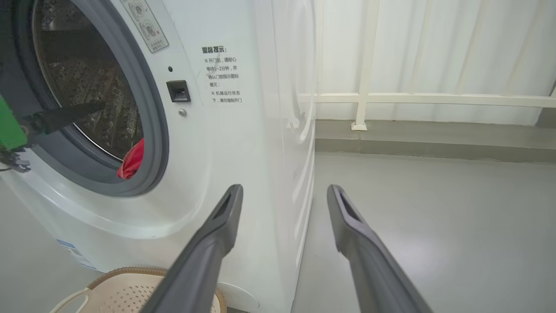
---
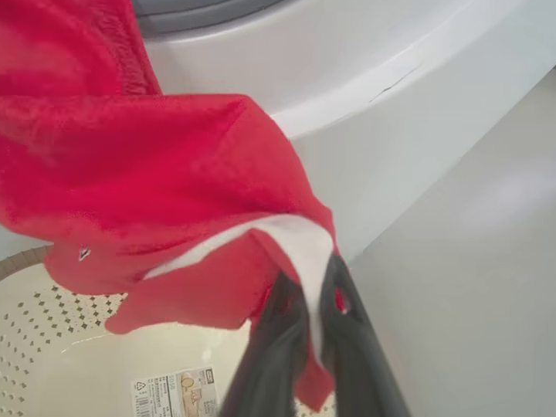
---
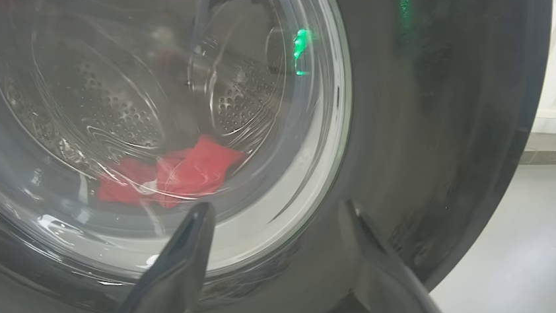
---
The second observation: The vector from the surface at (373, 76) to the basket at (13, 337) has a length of 341 mm.
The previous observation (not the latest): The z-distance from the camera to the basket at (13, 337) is 318 mm.
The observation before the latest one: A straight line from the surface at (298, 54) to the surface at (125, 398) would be 350 mm long.
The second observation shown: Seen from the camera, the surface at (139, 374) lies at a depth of 384 mm.
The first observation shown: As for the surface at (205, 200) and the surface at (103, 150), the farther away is the surface at (103, 150).
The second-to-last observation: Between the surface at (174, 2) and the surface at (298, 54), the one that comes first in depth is the surface at (174, 2).
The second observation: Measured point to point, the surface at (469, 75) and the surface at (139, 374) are 390 mm apart.
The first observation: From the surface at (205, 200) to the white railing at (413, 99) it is 945 mm.
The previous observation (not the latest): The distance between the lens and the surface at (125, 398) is 370 mm.
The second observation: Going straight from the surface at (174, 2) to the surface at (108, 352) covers 340 mm.
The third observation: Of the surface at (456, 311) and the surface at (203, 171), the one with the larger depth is the surface at (456, 311).
